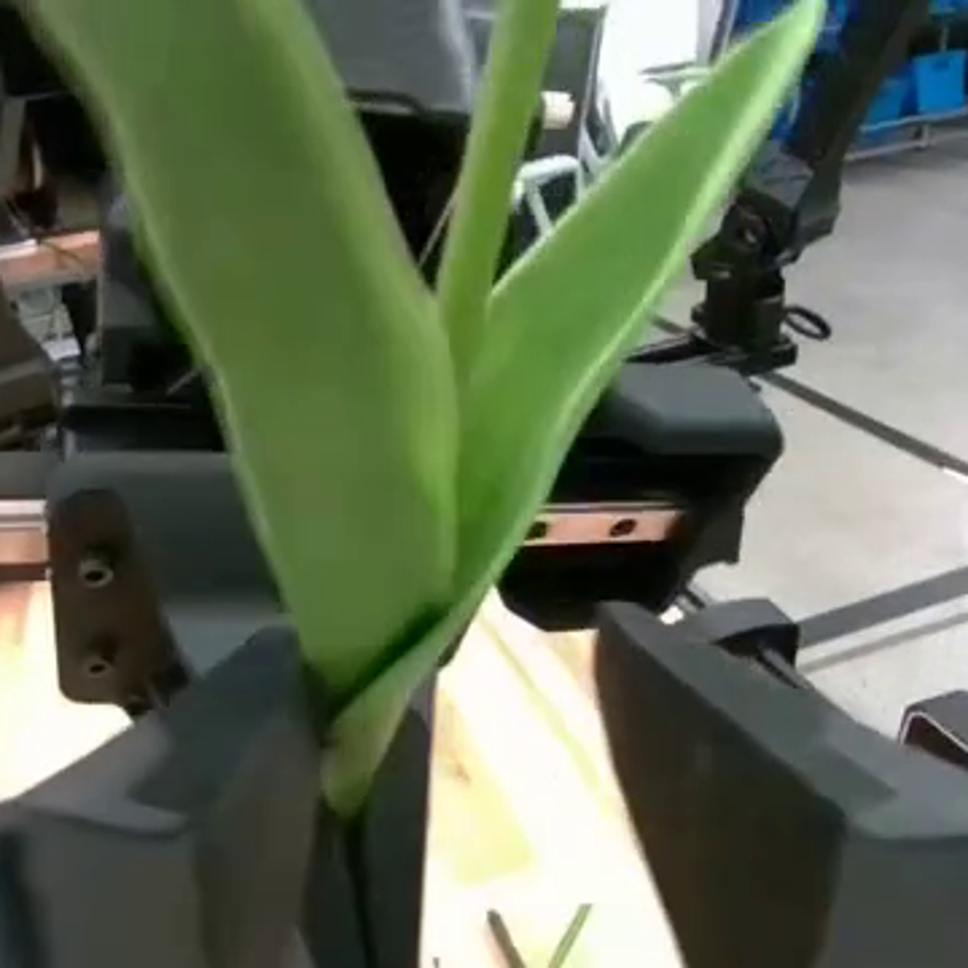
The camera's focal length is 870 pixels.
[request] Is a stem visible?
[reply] yes
